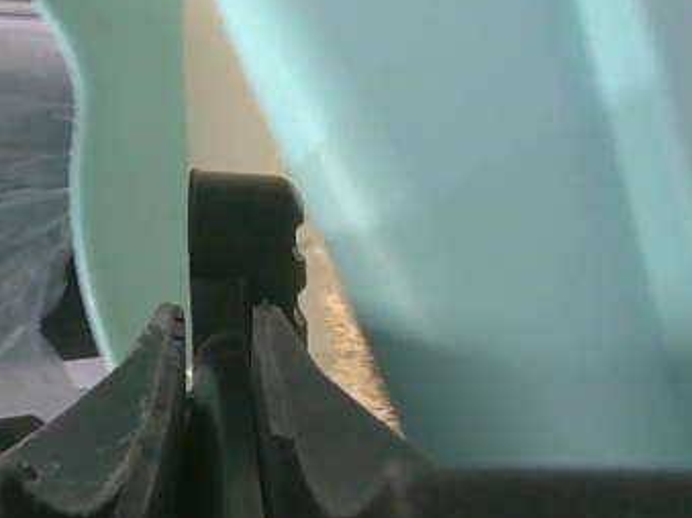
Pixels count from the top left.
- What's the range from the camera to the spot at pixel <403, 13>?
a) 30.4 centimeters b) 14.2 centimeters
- b) 14.2 centimeters
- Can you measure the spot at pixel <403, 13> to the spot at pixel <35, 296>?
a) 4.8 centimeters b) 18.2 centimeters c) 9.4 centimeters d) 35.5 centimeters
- d) 35.5 centimeters
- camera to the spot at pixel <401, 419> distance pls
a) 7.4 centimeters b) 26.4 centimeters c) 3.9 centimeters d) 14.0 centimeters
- d) 14.0 centimeters
